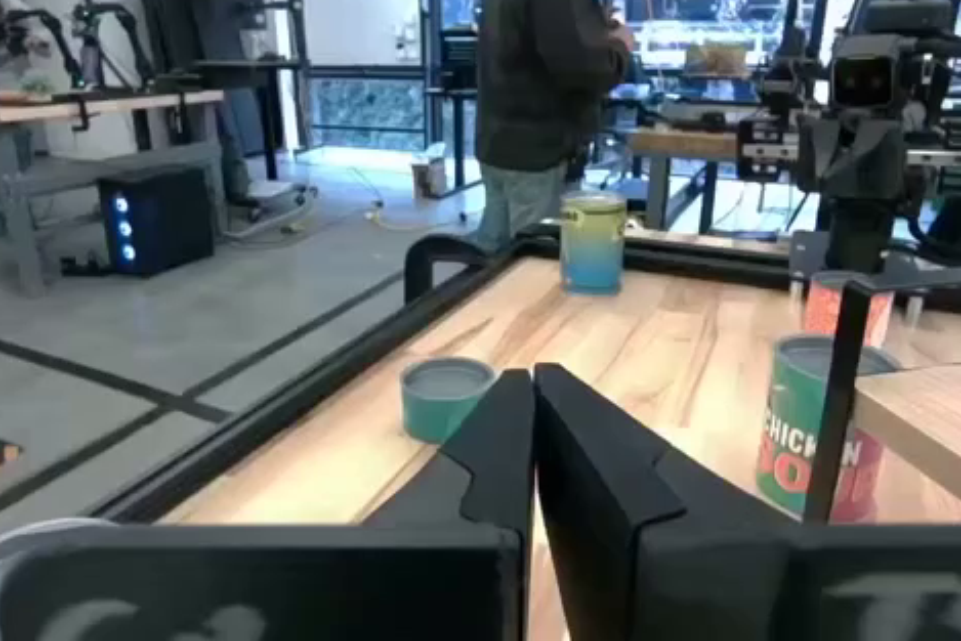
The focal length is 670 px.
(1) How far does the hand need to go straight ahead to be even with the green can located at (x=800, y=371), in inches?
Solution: 8.6in
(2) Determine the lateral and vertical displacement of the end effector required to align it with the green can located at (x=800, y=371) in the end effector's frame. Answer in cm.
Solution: right: 16.6cm, down: 11.1cm
